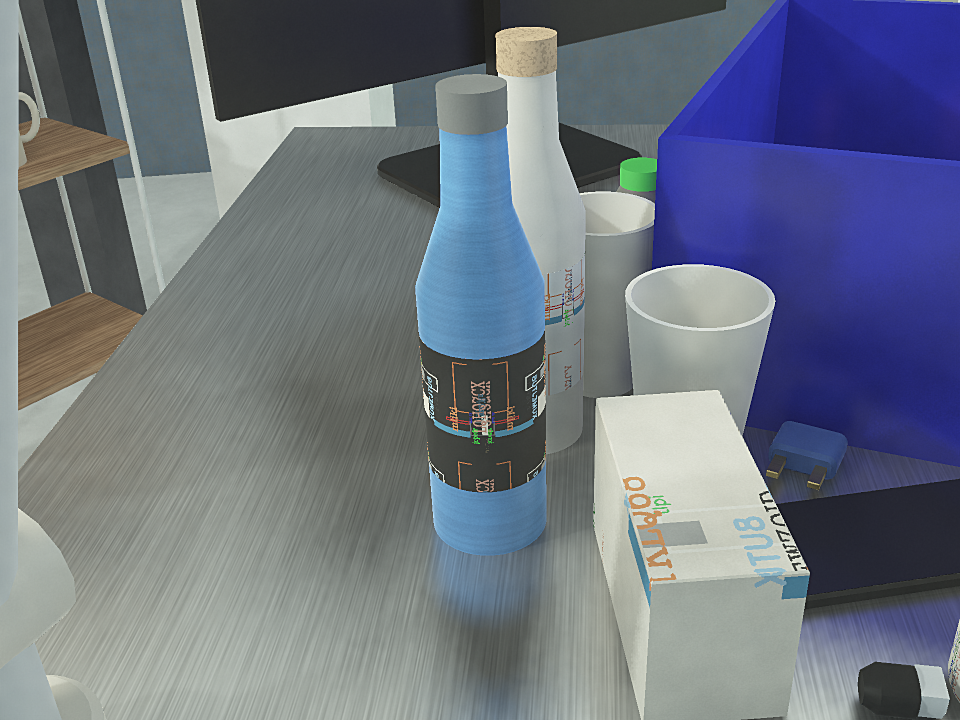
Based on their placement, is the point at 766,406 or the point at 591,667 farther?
the point at 766,406

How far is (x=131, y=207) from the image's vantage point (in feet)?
9.508

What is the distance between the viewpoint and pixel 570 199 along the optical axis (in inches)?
21.05

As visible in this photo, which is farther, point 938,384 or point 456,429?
point 938,384

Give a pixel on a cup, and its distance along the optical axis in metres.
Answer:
(698, 349), 0.508 metres

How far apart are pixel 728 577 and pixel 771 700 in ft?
0.237

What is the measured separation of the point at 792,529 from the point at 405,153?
63.2 cm

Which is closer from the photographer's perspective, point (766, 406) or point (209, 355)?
point (766, 406)

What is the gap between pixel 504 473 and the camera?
1.641 ft

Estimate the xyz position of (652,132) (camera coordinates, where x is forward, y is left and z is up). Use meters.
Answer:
(1.089, -0.181, 0.239)

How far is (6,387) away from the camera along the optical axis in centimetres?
28.7

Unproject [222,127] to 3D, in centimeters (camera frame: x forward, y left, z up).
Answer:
(174.7, 43.4, 39.1)

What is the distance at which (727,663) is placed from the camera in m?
0.412

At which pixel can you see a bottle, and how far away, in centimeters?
(482, 335), 46.1 centimeters

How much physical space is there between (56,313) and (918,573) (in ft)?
4.847

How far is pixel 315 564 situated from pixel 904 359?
32.9 centimetres

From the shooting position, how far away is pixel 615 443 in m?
0.467

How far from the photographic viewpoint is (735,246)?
22.18 inches

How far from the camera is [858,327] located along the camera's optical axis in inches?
21.95
